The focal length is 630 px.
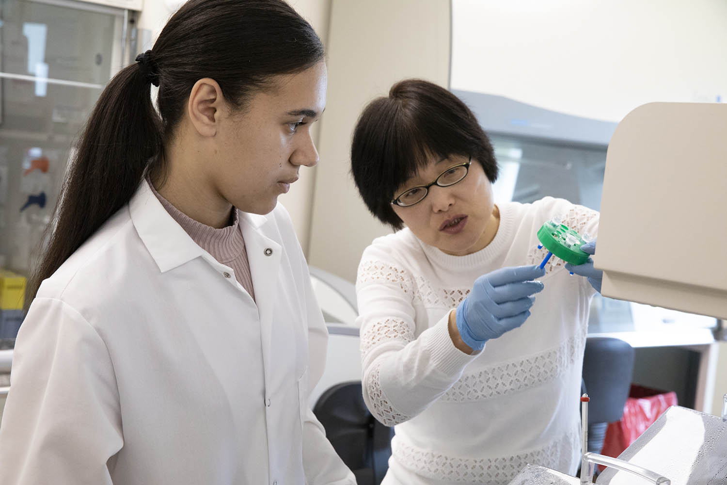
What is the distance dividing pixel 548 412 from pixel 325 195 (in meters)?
1.57

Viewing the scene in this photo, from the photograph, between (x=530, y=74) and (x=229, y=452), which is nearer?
(x=229, y=452)

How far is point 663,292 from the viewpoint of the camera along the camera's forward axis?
70 cm

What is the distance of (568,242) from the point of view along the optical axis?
3.34 ft

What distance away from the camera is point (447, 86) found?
2.46 m

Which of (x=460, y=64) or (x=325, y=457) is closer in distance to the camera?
(x=325, y=457)

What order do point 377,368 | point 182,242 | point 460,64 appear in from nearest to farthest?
1. point 182,242
2. point 377,368
3. point 460,64

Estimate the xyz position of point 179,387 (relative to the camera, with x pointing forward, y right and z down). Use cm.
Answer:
(89, -26, 21)

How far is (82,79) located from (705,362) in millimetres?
3073

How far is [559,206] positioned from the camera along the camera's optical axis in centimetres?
133

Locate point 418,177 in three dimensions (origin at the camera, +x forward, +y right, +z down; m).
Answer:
(1.22, 0.11, -0.13)

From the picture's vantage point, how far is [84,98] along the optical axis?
2.48 m

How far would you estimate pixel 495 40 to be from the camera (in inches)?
98.4

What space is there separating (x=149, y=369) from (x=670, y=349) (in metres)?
3.09

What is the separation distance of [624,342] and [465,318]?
121 centimetres

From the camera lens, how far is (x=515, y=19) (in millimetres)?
2504

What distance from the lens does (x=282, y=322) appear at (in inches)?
42.2

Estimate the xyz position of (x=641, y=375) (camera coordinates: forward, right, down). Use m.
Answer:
(3.28, 1.46, 0.70)

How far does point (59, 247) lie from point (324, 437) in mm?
587

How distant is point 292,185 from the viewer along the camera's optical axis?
2.47 metres

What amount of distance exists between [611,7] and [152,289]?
2.44 meters

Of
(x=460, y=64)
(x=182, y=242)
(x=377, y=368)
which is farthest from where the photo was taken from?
(x=460, y=64)

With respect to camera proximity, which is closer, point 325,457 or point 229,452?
point 229,452
